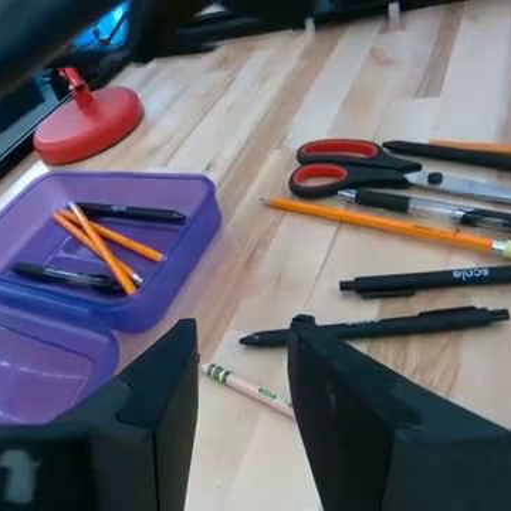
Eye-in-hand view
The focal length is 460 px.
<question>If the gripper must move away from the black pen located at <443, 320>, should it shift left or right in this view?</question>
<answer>left</answer>
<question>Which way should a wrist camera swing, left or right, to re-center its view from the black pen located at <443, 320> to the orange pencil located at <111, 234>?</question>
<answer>left</answer>
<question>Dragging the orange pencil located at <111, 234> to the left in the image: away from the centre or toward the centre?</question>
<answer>away from the centre</answer>
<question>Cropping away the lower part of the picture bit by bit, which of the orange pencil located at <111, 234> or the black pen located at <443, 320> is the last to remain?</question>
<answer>the orange pencil</answer>
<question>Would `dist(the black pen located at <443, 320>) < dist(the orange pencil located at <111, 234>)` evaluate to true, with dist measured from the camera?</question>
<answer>yes</answer>
